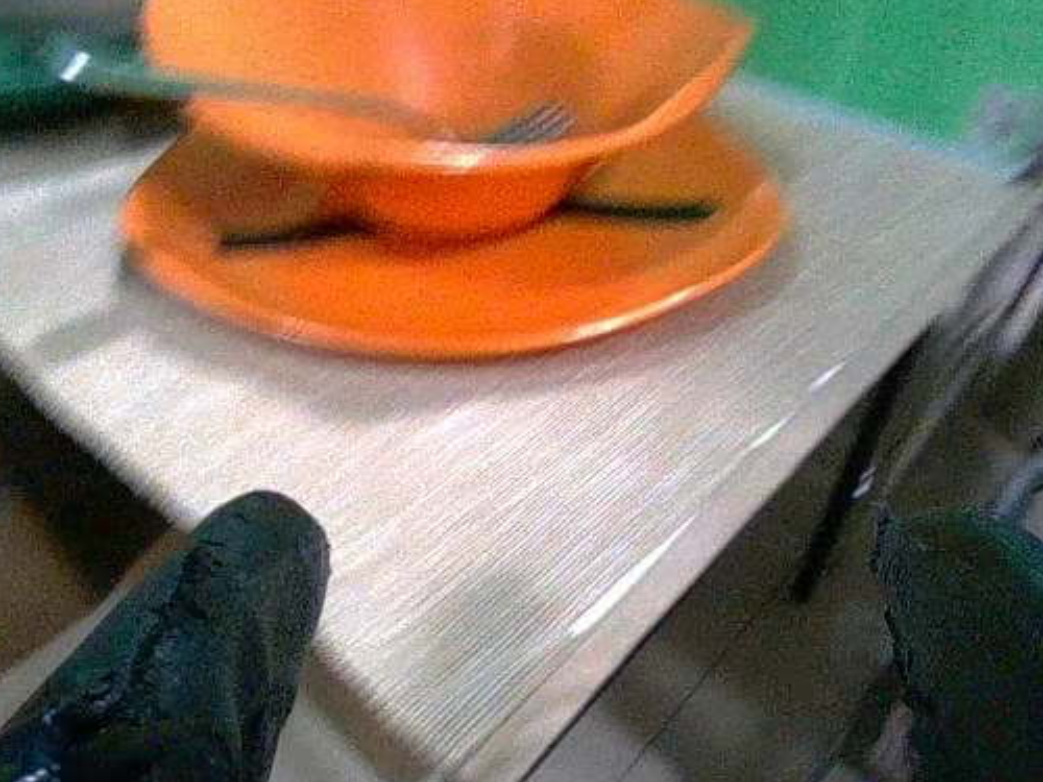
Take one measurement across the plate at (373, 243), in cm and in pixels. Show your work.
True size ≈ 20.8 cm
Opposite edges: (133, 251), (781, 232)
Size in pixels = √((781 - 133)² + (251 - 232)²) = 648 px
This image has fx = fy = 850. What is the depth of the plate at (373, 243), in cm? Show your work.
Depth = focal length · true size / size in pixels = 850 · 20.8 / 648 = 27.3 cm
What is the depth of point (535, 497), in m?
0.224
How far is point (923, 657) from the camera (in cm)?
9.1
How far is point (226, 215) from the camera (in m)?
0.297
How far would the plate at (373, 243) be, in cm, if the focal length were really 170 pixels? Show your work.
Depth = focal length · true size / size in pixels = 170 · 20.8 / 648 = 5.5 cm
